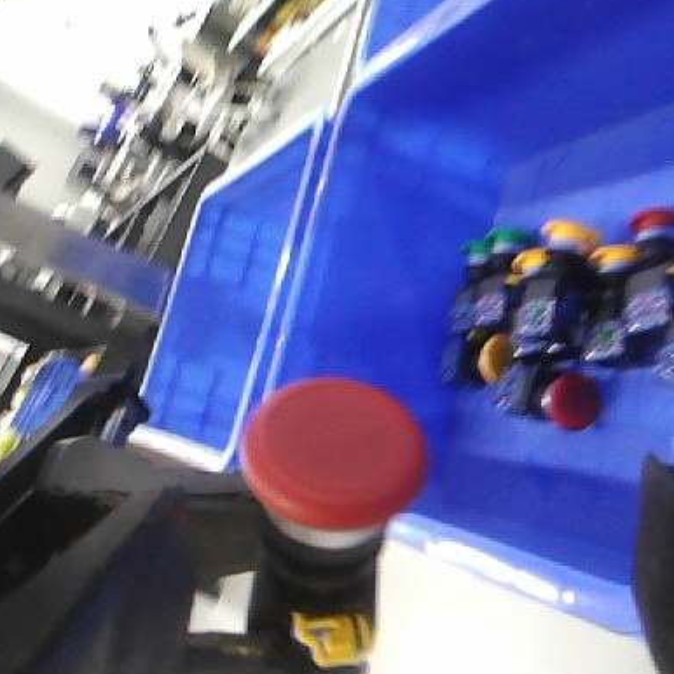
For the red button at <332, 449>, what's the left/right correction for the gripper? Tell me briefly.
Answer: About 16 mm to the left.
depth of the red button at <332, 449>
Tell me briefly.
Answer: Maybe 171 mm.
